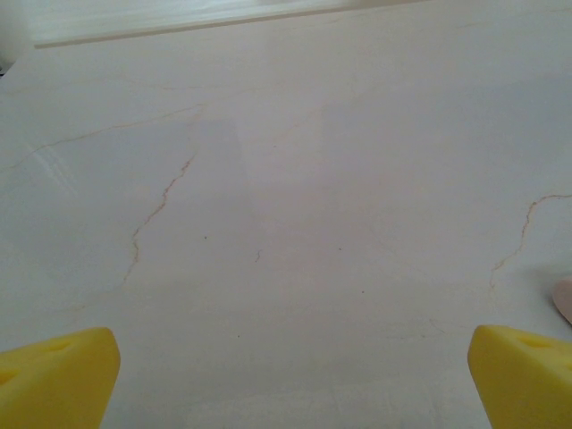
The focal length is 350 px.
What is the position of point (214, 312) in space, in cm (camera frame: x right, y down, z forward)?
(-3.4, 4.7, 16.6)

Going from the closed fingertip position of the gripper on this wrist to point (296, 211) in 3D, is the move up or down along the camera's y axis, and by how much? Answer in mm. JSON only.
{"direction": "up", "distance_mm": 36}

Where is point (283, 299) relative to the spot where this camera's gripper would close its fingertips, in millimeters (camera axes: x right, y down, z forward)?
(-3, 6, 73)

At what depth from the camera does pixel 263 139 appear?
247 millimetres

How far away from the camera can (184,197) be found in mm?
217

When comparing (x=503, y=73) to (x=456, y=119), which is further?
(x=503, y=73)

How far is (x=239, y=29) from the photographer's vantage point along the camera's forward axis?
0.372 meters

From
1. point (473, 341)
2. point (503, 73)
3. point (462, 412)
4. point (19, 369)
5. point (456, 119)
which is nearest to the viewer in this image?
point (19, 369)

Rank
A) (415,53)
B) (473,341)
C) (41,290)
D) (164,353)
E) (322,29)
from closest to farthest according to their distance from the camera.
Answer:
(473,341) < (164,353) < (41,290) < (415,53) < (322,29)

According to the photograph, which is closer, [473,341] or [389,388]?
[473,341]

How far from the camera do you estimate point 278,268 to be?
178 mm

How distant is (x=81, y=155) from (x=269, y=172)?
0.142 meters

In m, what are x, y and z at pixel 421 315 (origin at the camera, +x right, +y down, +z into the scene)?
(0.060, 0.045, 0.156)

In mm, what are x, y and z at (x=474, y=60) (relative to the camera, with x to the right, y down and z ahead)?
(157, -129, 292)

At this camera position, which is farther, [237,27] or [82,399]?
[237,27]

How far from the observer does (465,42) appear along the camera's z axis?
0.312 meters

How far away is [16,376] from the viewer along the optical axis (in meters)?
0.068

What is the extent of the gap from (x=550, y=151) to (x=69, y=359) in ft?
0.864

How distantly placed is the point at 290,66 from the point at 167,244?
0.201 m

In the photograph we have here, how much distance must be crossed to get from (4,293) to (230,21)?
1.124 feet

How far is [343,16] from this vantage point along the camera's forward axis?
0.370 m

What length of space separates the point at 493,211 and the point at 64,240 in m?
0.243

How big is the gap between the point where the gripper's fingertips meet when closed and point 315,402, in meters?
0.060

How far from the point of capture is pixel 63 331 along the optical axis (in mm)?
166

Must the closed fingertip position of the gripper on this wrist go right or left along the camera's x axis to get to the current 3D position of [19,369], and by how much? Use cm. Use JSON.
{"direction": "left", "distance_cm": 5.6}

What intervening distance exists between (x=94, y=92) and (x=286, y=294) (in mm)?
269

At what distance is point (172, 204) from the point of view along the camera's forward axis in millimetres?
214
